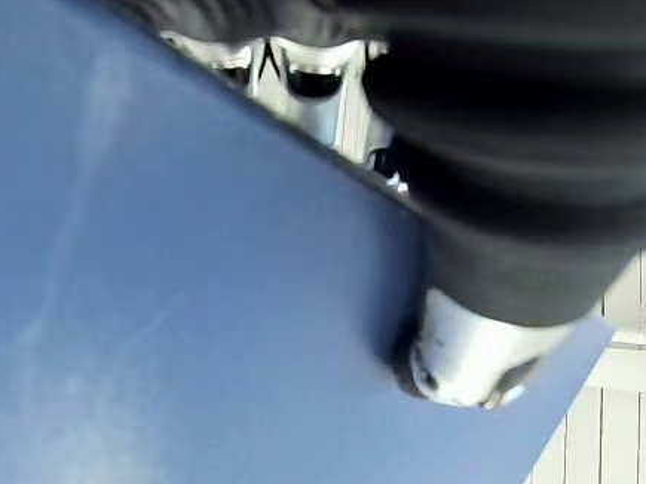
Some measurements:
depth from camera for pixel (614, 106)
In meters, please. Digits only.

0.050

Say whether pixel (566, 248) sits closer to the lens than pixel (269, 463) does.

yes

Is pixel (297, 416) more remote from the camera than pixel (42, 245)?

yes

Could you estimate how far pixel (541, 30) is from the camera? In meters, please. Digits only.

0.048

